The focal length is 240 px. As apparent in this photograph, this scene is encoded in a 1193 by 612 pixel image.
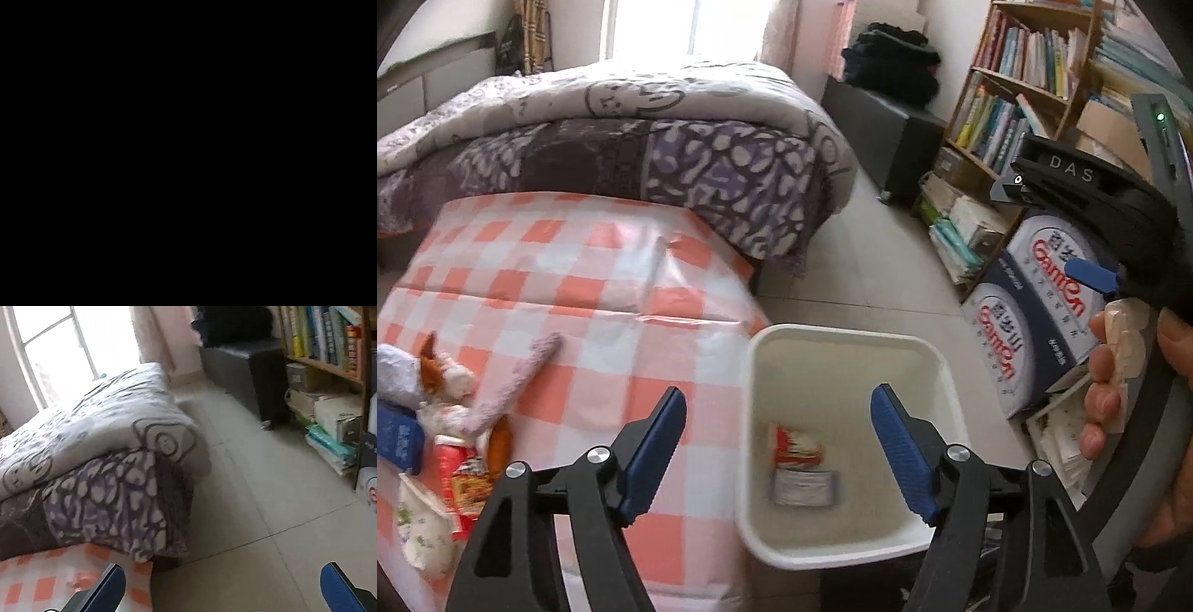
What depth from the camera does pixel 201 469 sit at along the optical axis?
569mm

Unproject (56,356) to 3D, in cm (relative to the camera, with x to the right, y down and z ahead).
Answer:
(-143.4, -114.6, 212.2)

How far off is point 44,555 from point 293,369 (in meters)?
1.012

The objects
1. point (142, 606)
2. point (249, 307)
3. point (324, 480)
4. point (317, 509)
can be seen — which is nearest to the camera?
point (142, 606)

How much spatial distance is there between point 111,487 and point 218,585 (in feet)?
1.166

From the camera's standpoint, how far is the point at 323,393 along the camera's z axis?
30.62 inches

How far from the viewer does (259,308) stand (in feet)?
4.321

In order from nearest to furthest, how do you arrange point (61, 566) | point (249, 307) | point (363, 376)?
point (61, 566), point (363, 376), point (249, 307)

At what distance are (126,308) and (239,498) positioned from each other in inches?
81.90

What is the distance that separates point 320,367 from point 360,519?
49.8cm

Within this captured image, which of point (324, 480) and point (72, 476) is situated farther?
point (324, 480)

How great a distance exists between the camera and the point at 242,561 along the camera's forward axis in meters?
0.579

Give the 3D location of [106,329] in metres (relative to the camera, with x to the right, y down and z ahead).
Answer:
(-0.856, -1.325, 2.080)

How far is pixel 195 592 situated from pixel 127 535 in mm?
256

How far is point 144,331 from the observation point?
1968 millimetres

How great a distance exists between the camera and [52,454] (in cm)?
52.9

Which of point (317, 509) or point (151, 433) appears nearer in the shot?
point (151, 433)

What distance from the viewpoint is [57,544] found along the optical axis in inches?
18.66

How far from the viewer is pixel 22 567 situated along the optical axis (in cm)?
43.2

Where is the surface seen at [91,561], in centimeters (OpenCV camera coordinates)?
(-20.0, 19.3, 41.9)

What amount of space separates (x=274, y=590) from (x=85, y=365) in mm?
2555

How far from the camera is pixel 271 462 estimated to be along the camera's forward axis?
2.957 feet

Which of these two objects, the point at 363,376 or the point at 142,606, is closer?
the point at 142,606
